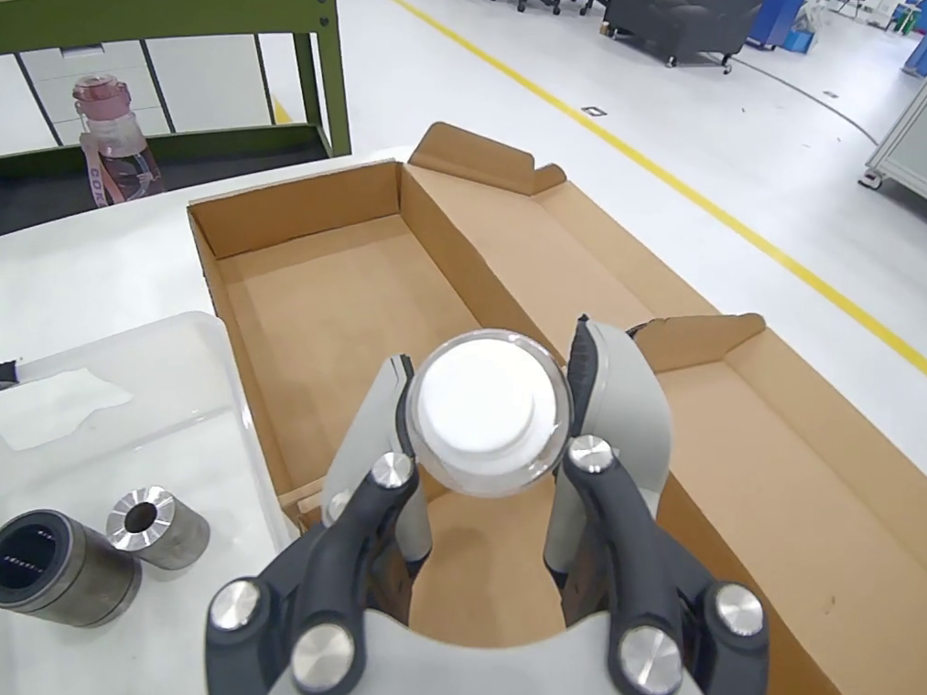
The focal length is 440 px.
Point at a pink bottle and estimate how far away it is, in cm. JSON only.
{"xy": [121, 165], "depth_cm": 70.0}
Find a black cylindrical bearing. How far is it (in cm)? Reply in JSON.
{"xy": [76, 585], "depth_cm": 21.8}
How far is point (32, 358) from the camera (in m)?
0.356
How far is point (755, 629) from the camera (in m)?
0.065
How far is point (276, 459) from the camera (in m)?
0.283
